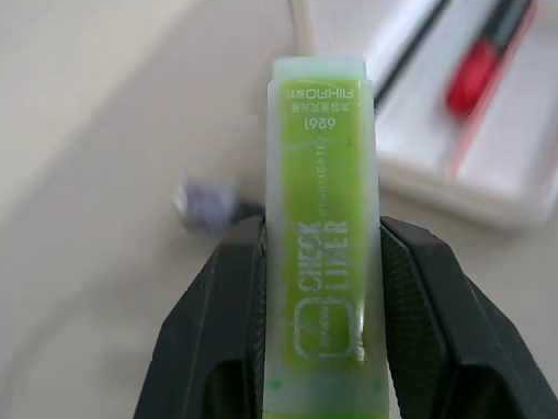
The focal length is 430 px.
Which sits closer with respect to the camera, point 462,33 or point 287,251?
point 287,251

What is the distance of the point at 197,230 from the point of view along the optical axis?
19.0 cm

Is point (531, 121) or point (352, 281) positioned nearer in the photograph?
point (352, 281)

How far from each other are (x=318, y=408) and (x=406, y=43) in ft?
0.691

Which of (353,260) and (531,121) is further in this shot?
(531,121)

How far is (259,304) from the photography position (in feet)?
0.227

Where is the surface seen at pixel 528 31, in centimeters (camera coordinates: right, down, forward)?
(13.1, -9.4, 21.9)

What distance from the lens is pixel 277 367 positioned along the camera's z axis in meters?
0.083

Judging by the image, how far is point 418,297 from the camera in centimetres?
6.7

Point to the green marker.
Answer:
[325,258]

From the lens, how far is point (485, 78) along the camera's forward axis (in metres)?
0.204

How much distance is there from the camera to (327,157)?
0.094 m

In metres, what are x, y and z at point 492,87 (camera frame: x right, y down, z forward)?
(0.103, -0.059, 0.202)

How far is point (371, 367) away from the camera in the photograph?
0.266 feet

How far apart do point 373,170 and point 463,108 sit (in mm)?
130

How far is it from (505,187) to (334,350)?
0.123 m

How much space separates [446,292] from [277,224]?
0.123 ft

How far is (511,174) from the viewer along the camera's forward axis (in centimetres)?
17.0
